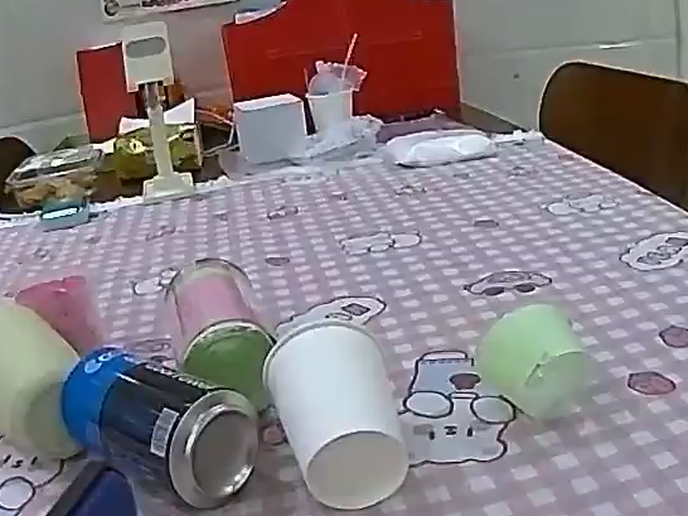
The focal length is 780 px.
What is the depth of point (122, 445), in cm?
38.0
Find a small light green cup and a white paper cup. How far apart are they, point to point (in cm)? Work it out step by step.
Small light green cup: pixel (533, 361), depth ≈ 42.3 cm
White paper cup: pixel (323, 372), depth ≈ 39.9 cm
Gap across the image ≈ 11.2 cm
Depth gap = 42.3 − 39.9 = 2.4 cm
Total distance = √(gap across the image² + depth gap²) = √(11.2² + 2.4²) = 11.5 cm
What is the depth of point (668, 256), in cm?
66.6
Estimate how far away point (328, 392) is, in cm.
38.8
